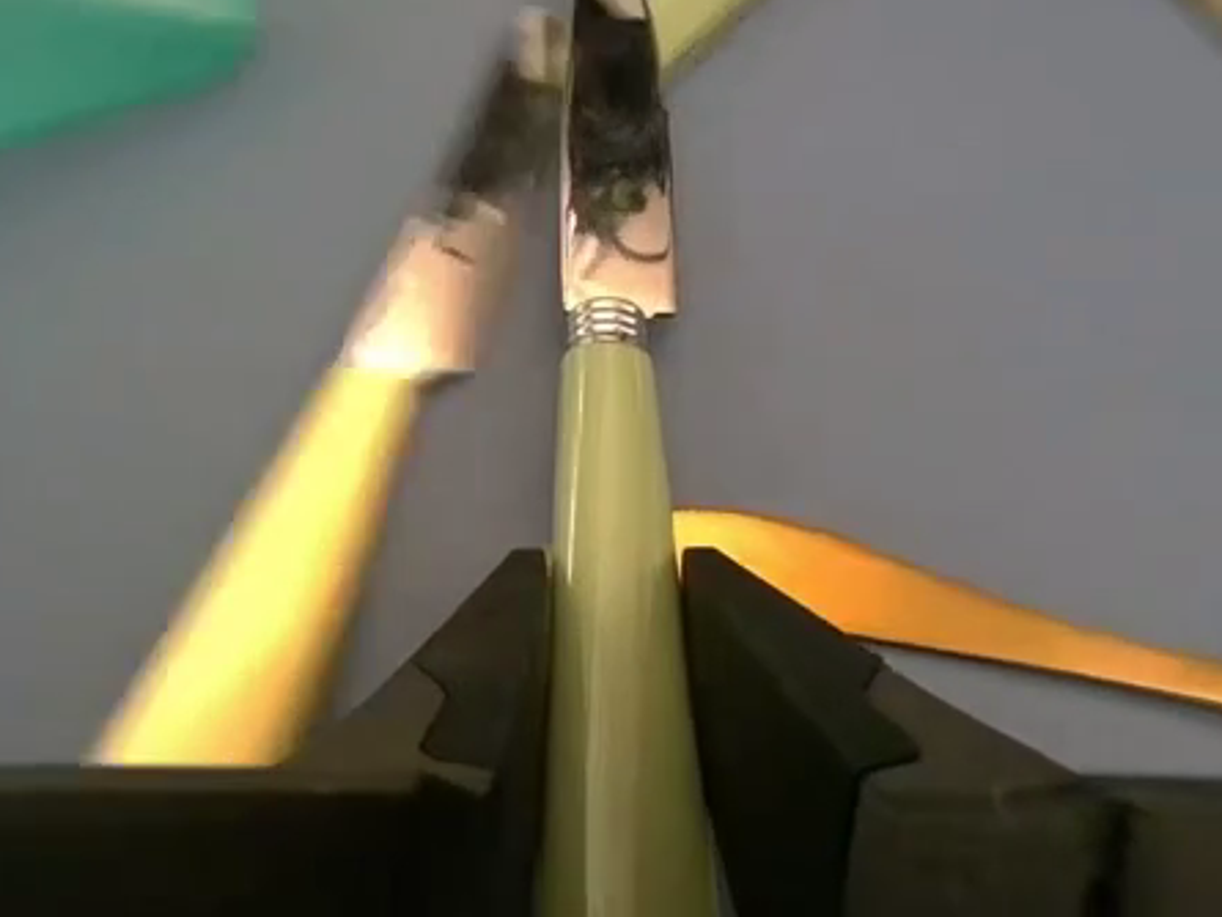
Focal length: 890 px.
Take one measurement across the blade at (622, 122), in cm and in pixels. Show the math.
True size ~ 1.6 cm
Endpoints: (564, 122), (665, 122)
Size in the image = 665 - 564 = 101 px
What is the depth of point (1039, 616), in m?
0.117
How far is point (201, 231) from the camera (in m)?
0.150
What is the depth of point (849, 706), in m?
0.067
